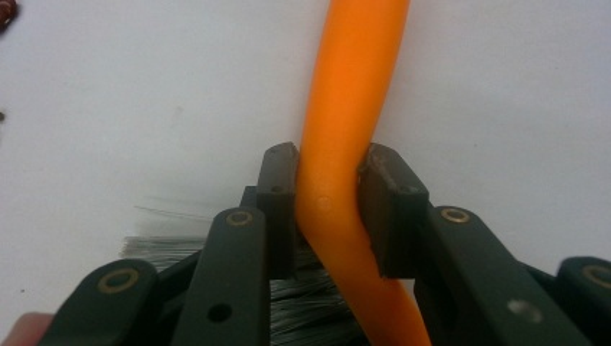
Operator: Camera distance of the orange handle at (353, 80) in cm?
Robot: approx. 9.4 centimetres
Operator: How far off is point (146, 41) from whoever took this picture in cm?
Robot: approx. 11.6 centimetres
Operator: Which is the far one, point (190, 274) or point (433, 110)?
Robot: point (433, 110)
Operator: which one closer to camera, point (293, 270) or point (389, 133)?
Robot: point (293, 270)
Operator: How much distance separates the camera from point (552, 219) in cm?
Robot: approx. 10.4 centimetres
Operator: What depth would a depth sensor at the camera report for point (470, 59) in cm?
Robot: approx. 11.1 centimetres
